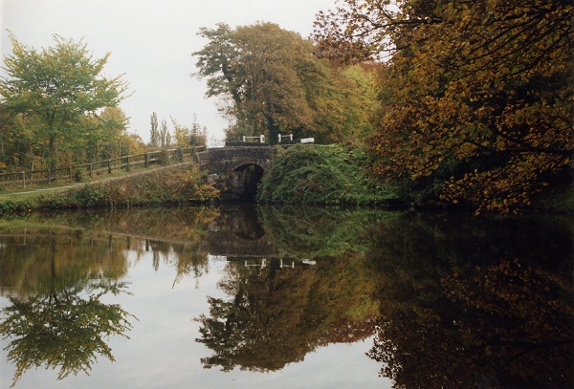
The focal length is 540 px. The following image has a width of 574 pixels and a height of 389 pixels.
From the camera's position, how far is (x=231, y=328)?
5.54 meters

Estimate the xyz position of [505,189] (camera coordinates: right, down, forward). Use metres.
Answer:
(3.81, -0.08, 9.38)

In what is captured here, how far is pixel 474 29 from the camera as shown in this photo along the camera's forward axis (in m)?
6.54

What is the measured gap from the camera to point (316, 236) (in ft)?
45.8

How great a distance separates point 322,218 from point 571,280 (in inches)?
512

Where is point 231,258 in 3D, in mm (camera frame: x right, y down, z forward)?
(-1094, 1253, 10508)

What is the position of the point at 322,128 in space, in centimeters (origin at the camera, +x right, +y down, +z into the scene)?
(252, -463, 3775)

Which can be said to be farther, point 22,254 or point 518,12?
point 22,254

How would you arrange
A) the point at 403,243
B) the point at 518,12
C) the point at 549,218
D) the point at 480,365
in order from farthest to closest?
the point at 549,218
the point at 403,243
the point at 518,12
the point at 480,365

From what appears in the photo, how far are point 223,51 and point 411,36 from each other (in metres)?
30.4

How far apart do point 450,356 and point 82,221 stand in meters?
17.4

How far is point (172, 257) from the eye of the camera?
10727 mm

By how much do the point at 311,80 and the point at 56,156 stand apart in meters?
17.4

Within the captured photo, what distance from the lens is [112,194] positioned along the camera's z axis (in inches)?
1120

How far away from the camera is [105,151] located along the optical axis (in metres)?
39.2

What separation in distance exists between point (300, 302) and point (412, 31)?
4.61m

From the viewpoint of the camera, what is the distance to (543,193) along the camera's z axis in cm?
1823

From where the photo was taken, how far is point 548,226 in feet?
45.5

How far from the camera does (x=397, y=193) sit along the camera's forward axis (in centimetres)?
2514

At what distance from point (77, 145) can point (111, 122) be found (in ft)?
8.40

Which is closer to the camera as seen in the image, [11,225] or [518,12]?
[518,12]

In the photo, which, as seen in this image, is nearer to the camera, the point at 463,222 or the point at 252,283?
the point at 252,283

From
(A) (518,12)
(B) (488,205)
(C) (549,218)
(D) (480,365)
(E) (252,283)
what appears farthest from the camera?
(C) (549,218)
